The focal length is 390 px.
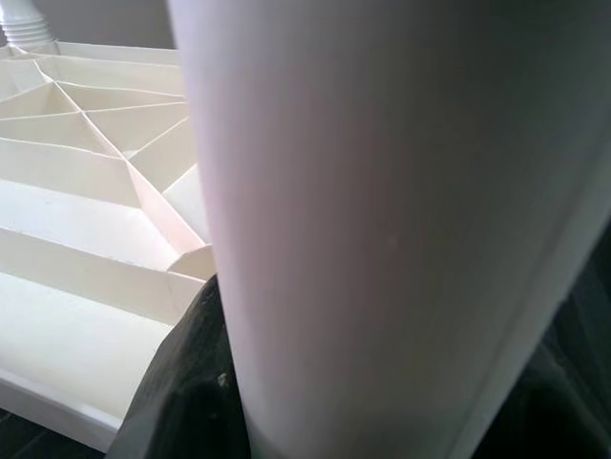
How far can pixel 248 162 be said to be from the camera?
0.051 metres

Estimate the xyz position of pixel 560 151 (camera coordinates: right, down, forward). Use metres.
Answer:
(0.031, -0.009, 0.046)

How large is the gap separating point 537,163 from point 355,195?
0.073ft

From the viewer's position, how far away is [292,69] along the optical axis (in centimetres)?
4.4

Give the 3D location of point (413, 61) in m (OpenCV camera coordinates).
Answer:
(0.012, -0.018, 0.041)

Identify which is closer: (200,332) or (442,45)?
(442,45)

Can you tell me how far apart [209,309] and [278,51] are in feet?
0.145

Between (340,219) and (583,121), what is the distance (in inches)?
1.21

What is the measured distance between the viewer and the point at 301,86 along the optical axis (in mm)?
44

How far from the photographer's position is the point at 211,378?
2.28 inches

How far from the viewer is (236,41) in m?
0.046

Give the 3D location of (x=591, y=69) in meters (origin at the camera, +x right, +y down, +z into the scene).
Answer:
(0.031, -0.017, 0.042)

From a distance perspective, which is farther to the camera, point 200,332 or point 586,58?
point 200,332

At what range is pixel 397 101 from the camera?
4.2 cm

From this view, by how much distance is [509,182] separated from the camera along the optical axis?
0.154ft

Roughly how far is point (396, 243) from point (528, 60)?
0.082 ft

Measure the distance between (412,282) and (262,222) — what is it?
2.3 cm

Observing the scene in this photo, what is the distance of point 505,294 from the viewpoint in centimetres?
5.6

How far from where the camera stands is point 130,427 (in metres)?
0.057

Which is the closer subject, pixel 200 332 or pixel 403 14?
pixel 403 14
